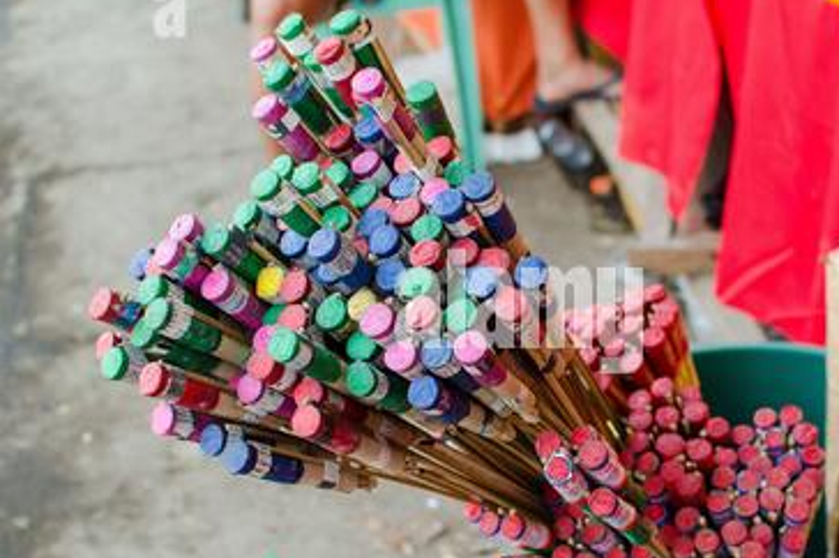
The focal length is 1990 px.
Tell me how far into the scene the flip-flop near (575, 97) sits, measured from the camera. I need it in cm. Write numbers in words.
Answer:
Three hundred sixty centimetres
